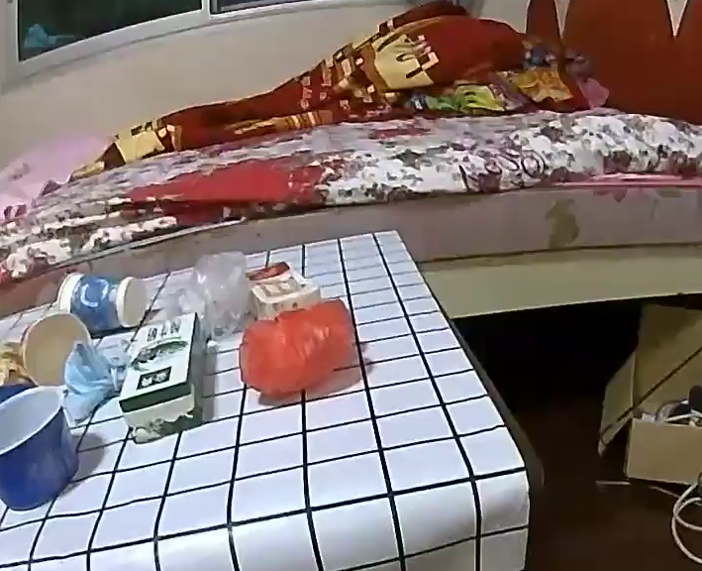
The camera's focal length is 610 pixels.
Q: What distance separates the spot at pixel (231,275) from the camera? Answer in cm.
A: 54.4 centimetres
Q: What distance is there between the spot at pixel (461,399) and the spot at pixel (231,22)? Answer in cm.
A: 212.5 centimetres
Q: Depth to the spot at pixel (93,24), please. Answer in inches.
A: 82.4 inches
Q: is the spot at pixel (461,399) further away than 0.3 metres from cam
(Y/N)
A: Y
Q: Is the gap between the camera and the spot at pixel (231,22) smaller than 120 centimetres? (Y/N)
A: N
